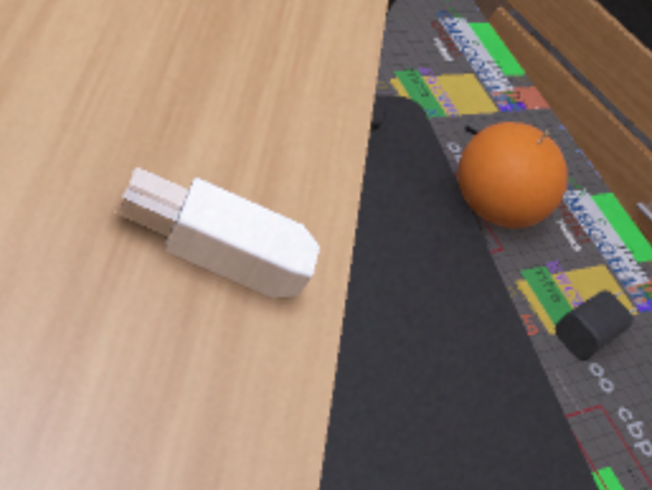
- the spot at [523, 450] depth (millimetres): 595
- camera depth of the plug at [224, 234] (millimetres): 265
- camera-nearest of the spot at [544, 153] and the spot at [87, 359]: spot at [87, 359]
- depth margin the spot at [584, 128] over the spot at [462, 178] (millimetres): 843
- lens-to-spot at [574, 328] distance (millimetres): 646
- depth at the spot at [506, 402] (millimetres): 610
- 3D dist the plug at [224, 234] to the spot at [462, 178] (millimetres): 426
- est. distance the spot at [523, 450] to the spot at [544, 153] (millimetres): 178
